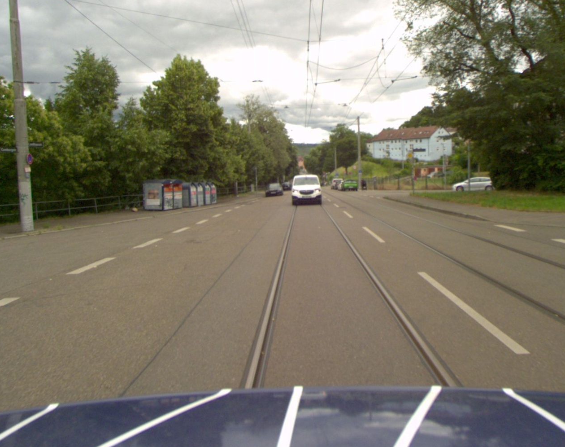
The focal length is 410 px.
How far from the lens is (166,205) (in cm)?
2524

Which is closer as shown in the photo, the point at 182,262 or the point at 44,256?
the point at 182,262

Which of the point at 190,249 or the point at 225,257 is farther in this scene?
the point at 190,249

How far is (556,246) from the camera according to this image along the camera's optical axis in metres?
8.73

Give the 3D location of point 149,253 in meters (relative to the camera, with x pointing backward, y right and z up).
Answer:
(-10.33, -3.27, -0.70)

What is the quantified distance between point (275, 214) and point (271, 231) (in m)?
6.20

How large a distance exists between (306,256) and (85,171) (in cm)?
1917

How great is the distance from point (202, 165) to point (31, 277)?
2641 cm

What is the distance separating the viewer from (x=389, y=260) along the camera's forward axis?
8.17m

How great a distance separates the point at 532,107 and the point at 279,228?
13528mm

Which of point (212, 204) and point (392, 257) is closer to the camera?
point (392, 257)

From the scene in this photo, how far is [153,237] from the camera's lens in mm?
13482

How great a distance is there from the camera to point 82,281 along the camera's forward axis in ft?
25.2

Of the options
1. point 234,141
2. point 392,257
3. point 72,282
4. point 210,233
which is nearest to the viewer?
point 72,282

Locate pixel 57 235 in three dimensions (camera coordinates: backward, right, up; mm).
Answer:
(-16999, -9064, -409)

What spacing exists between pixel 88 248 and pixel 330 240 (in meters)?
6.75

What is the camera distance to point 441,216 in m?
16.2

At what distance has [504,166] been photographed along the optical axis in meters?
22.7

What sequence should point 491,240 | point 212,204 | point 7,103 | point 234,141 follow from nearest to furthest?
point 491,240 → point 7,103 → point 212,204 → point 234,141

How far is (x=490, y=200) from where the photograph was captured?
18.3 metres

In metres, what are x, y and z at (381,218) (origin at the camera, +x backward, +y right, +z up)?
(-16.17, 3.97, 0.25)

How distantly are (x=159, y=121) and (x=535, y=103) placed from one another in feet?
83.3

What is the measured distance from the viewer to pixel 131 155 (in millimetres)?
26552
